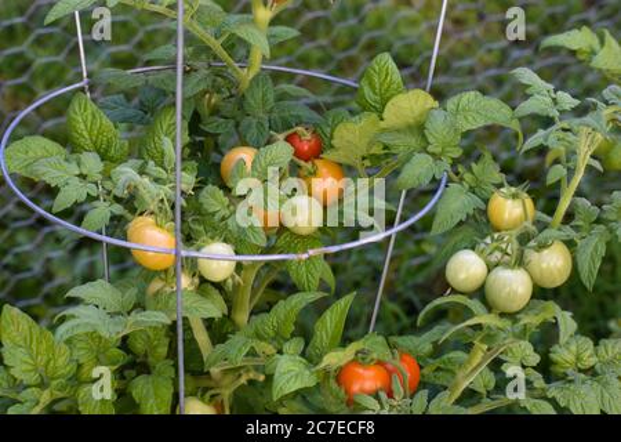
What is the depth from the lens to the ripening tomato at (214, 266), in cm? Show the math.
Edge pixels: (217, 241), (217, 282)
Real span parallel to the image plane ~ 2.6 cm
Span in the image = 282 - 241 = 41 px
Focal length ~ 1810 px
Distance from the camera = focal length * real span / span in the image = 1810 * 2.6 / 41 = 114.8 cm
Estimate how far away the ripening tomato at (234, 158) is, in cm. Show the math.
Edge pixels: (220, 172), (257, 149)
Real span parallel to the image plane ~ 2.9 cm
Span in the image = sqrt((257 - 220)**2 + (172 - 149)**2) = 44 px
Distance from the camera = focal length * real span / span in the image = 1810 * 2.9 / 44 = 119.3 cm
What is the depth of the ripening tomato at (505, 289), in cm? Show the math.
Edge pixels: (484, 289), (533, 289)
Real span parallel to the image plane ~ 3.1 cm
Span in the image = 533 - 484 = 49 px
Distance from the camera = focal length * real span / span in the image = 1810 * 3.1 / 49 = 114.5 cm
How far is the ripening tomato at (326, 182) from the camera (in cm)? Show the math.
Edge pixels: (323, 158), (323, 206)
Real span parallel to the image plane ~ 3.2 cm
Span in the image = 206 - 158 = 48 px
Distance from the camera = focal length * real span / span in the image = 1810 * 3.2 / 48 = 120.7 cm
